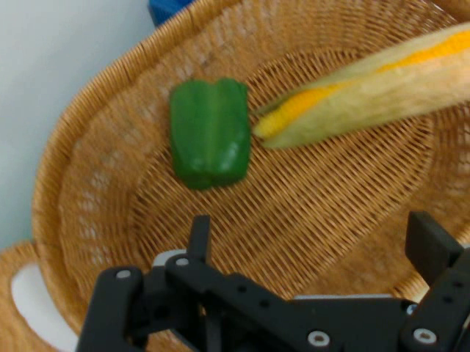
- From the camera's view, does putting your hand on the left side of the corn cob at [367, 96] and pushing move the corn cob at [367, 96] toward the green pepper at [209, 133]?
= no
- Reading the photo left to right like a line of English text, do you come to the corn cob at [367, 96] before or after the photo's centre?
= after
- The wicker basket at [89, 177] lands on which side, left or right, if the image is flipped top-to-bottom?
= left
